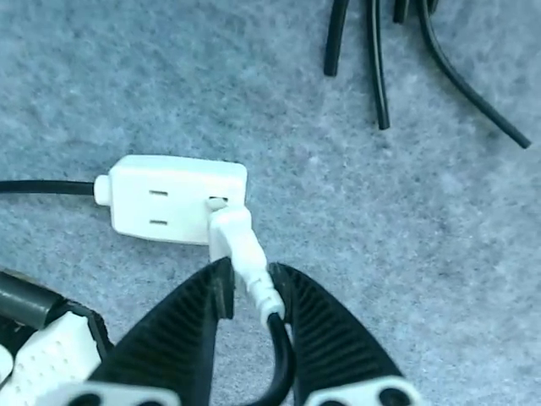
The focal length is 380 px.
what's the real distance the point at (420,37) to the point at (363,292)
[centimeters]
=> 10.1 centimeters
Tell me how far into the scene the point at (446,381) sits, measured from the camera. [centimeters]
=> 19.9 centimeters
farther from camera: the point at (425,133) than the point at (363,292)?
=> no
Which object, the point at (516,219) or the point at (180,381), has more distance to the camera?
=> the point at (516,219)
